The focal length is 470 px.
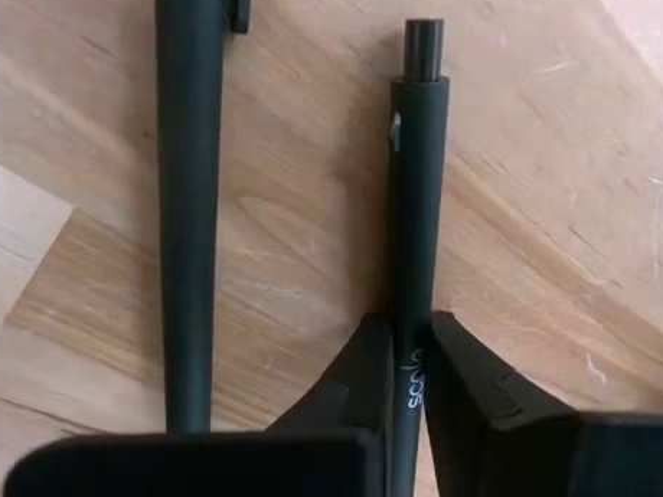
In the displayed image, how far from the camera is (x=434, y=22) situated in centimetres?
6.7

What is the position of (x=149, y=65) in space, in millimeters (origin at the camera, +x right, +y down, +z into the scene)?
(-26, -27, 69)

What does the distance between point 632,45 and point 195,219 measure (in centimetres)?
7.7

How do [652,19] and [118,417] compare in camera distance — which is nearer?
[652,19]

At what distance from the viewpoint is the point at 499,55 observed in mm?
73

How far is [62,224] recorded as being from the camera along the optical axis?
79 mm

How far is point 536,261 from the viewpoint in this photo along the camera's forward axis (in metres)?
0.092

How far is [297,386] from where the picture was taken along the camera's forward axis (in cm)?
10.1

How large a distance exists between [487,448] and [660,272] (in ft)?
0.227

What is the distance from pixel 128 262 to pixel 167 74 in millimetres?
35

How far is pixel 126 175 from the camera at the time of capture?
0.076 meters

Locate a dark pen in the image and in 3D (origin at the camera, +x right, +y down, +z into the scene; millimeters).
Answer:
[415, 177], at (14, -11, 75)

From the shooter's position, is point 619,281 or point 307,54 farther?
point 619,281

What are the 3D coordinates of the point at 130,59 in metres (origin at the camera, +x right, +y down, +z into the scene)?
(-0.029, -0.027, 0.068)

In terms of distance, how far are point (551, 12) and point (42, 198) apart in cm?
8.6

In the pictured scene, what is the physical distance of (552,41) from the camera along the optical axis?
7.2cm

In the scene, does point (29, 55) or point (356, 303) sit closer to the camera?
point (29, 55)

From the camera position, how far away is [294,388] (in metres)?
0.101
